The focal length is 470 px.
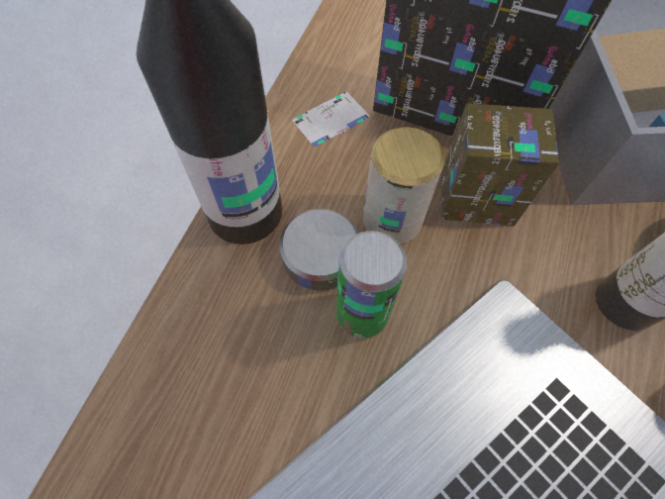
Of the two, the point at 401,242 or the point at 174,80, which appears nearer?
the point at 174,80

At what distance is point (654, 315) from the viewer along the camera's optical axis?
45.2cm

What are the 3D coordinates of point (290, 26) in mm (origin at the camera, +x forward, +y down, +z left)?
(1889, -893, 172)

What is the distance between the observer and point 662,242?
41.1cm

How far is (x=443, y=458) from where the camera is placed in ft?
1.384

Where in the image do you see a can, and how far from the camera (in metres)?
(368,282), 0.364 metres

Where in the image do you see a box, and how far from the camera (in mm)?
(652, 69), 589 mm

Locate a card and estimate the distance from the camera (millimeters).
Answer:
(331, 119), 610 millimeters

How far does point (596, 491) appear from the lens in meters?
0.413

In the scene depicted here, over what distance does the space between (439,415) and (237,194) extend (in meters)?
0.275

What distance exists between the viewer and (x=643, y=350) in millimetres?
481

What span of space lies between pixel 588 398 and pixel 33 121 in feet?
6.226

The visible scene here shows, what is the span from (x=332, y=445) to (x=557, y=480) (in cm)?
19.2

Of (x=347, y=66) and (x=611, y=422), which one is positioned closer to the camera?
(x=611, y=422)

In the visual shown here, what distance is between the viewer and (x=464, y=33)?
0.475m

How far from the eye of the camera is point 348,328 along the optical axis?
1.516 ft

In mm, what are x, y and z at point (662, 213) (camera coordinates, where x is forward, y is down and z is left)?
(551, -40, -363)

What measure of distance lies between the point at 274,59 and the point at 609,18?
133.0 centimetres

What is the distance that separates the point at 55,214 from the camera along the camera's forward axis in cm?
148.5
